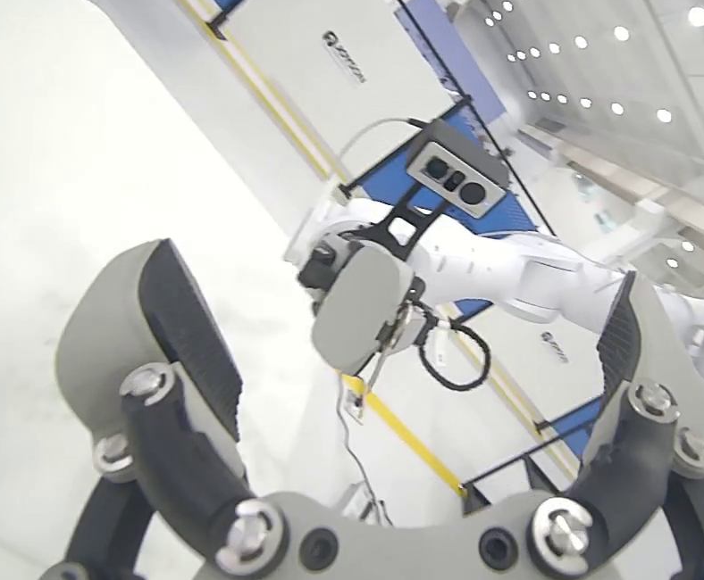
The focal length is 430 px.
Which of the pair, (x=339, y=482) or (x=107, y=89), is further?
(x=339, y=482)

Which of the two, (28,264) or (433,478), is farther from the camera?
(433,478)

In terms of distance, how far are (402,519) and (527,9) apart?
8.225 meters

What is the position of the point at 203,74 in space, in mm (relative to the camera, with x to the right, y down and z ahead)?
(-820, -1184, 2377)

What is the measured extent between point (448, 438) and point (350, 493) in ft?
3.524

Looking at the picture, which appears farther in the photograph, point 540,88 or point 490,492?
point 540,88

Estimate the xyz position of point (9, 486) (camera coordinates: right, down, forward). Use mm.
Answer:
(-208, 120, 288)

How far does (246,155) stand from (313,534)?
242.6 cm

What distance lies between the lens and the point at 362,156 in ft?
10.321

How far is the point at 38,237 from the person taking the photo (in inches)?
15.15

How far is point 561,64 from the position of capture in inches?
279.01

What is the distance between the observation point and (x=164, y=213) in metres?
0.530

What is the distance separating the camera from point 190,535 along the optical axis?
6.9cm

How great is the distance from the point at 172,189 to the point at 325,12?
268.2cm

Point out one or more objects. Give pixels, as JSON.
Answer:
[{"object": "thin metal key", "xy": [375, 368]}]

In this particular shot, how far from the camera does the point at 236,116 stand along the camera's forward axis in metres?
2.443

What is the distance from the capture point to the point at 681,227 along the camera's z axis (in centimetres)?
634.0

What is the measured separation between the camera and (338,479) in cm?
159.8
